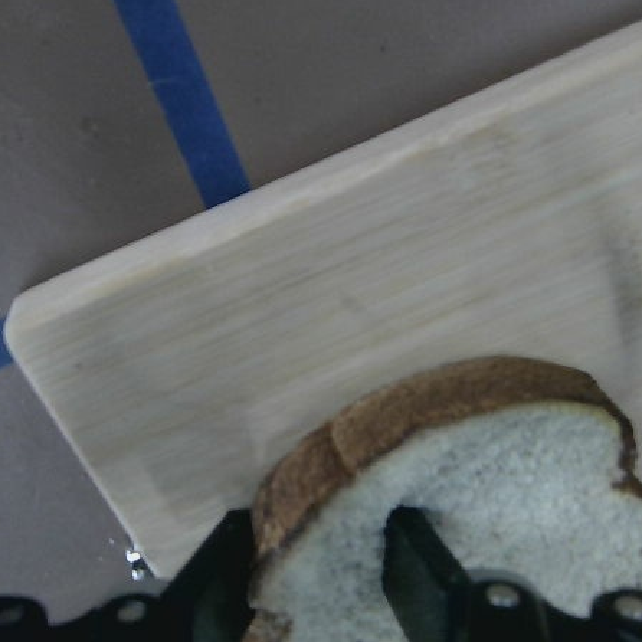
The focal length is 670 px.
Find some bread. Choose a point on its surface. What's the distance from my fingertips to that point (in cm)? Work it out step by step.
Where the fingertips would meet: at (315, 537), depth ≈ 16.0 cm
Bread: at (511, 448), depth ≈ 13.3 cm
Forward = object depth − fingertip depth = 13.3 − 16.0 = -2.7 cm
Right of the fingertips ≈ 3.7 cm
Down from the fingertips ≈ -2.7 cm
Distance = √(forward² + right² + down²) = √((-2.7)² + 3.7² + (-2.7)²) = 5.3 cm
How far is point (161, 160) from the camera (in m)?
0.129
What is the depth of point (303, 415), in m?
0.139
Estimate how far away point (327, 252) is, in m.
0.126
